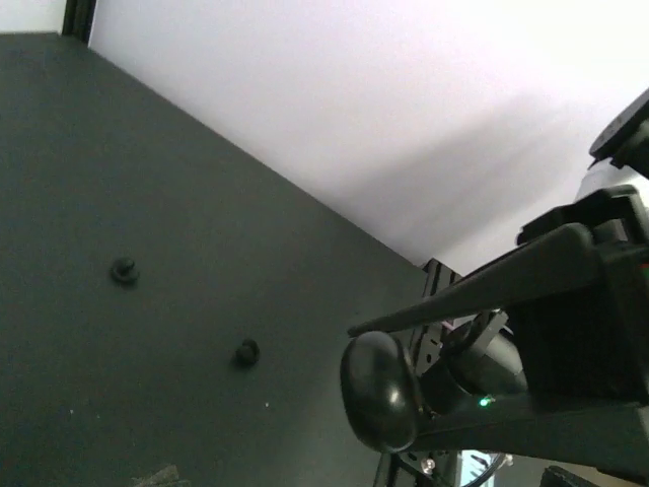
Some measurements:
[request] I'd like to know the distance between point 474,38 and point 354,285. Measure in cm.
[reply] My estimate is 37.4 centimeters.
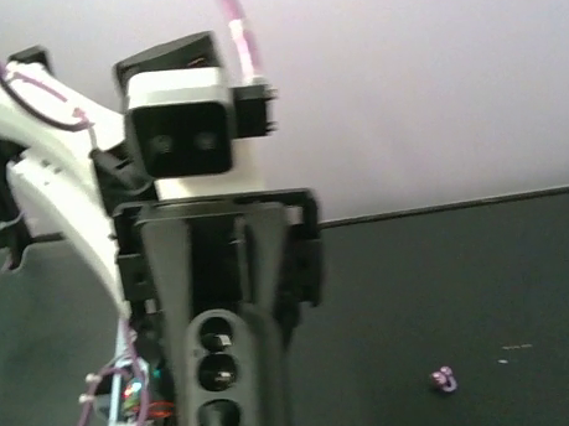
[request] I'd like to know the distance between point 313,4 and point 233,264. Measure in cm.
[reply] My estimate is 51.3 centimeters.
